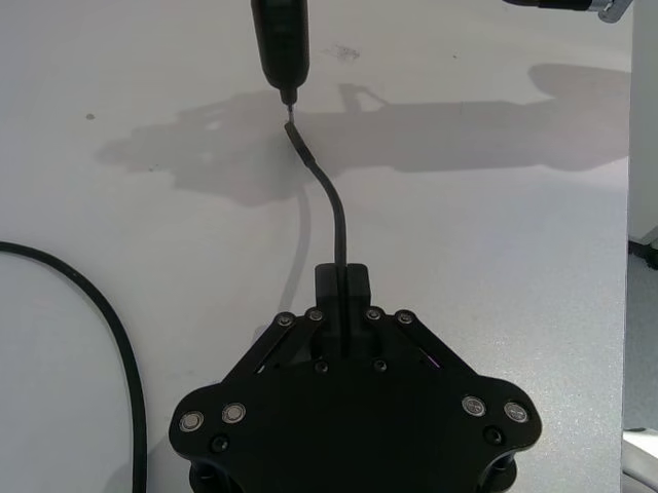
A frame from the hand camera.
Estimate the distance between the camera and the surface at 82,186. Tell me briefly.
23.2 cm, roughly.
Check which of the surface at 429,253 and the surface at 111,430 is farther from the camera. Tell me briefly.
Probably the surface at 429,253.
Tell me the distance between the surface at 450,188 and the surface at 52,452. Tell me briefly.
About 22.2 cm apart.
